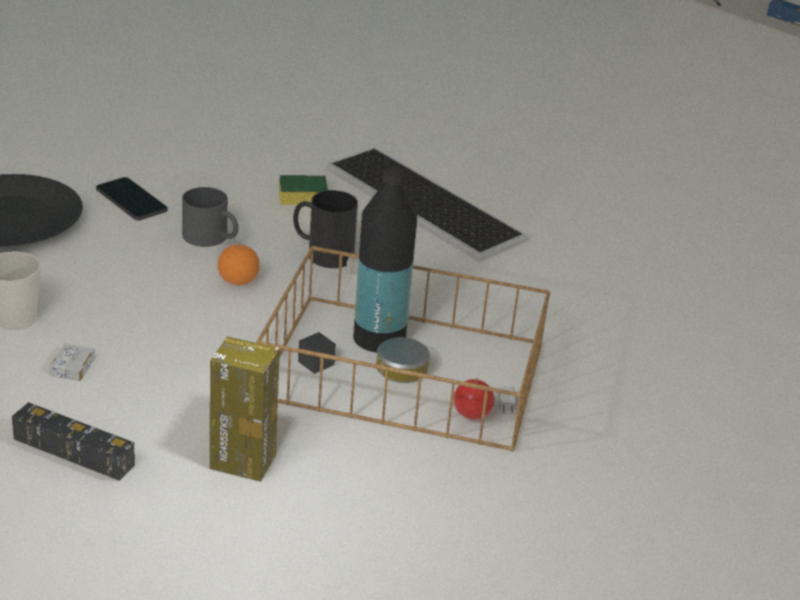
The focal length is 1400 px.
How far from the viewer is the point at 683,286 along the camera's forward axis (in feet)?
8.305

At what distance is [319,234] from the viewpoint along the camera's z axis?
2.461 meters

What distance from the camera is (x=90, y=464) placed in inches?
78.04

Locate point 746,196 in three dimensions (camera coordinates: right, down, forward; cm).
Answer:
(70.2, -21.0, 284.4)

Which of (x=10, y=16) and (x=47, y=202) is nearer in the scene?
(x=47, y=202)

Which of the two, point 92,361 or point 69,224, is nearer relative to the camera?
point 92,361

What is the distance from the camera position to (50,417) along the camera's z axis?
2009mm

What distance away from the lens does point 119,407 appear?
6.932 ft

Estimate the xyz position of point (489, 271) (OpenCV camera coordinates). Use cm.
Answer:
(16.1, -5.1, 252.3)

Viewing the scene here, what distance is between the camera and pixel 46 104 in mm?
2950

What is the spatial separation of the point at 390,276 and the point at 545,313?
0.278 meters

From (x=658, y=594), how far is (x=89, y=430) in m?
0.821

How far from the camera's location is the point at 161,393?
2149 millimetres

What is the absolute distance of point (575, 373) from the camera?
227.8 cm

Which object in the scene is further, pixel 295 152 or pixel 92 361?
pixel 295 152

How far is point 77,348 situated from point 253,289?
346 millimetres

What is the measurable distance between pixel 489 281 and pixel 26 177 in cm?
94.1

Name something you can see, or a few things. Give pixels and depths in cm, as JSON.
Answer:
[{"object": "plug", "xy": [507, 400], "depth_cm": 217.3}, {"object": "box", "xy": [72, 362], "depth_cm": 216.5}]
